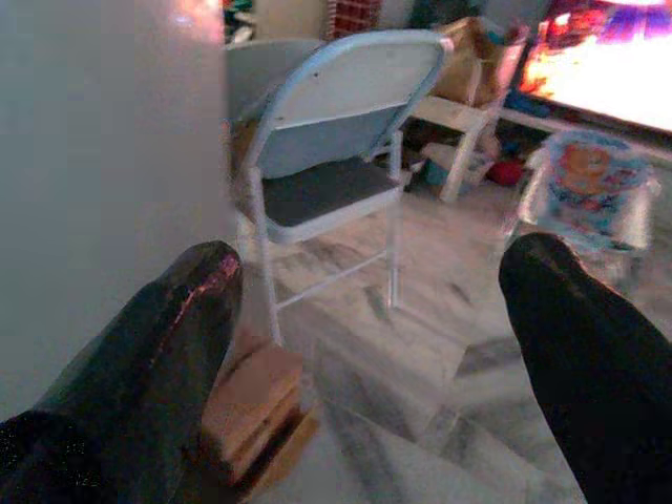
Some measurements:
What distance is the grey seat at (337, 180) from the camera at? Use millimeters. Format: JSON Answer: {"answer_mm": 958}
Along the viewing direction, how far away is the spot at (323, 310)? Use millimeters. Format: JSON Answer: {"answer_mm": 1164}
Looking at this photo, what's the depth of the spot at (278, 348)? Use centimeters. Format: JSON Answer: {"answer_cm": 81.5}
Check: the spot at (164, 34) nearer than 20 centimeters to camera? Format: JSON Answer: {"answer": false}
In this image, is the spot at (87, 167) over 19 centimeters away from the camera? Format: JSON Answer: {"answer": true}
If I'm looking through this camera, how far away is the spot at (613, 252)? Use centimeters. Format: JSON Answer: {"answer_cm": 127.3}
